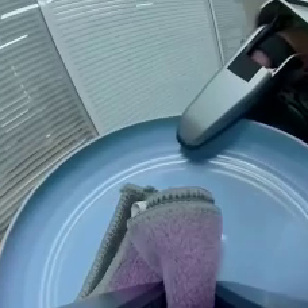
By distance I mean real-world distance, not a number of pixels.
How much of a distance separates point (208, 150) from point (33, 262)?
0.467 ft

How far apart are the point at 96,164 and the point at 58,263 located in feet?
0.24

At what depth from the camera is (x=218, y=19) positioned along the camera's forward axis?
1.30 meters

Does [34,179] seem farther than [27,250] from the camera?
Yes

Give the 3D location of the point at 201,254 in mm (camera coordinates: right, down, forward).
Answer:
(18, 39, 71)

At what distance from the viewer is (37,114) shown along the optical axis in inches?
27.15

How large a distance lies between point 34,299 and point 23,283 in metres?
0.01

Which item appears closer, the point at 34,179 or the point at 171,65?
the point at 34,179

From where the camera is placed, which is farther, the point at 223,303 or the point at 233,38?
the point at 233,38

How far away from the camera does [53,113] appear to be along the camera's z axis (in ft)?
2.39

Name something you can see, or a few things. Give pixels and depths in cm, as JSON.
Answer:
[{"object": "cloth", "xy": [176, 285], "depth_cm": 6.6}]

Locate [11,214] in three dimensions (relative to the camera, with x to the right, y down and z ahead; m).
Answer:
(-0.513, 0.198, 0.645)

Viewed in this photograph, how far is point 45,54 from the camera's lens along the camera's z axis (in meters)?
0.67

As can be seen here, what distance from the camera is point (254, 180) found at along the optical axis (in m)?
0.11

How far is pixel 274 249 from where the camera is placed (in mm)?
97

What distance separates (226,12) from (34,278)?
1.81 metres

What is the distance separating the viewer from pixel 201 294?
6.3cm

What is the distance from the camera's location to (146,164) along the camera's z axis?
0.447 feet
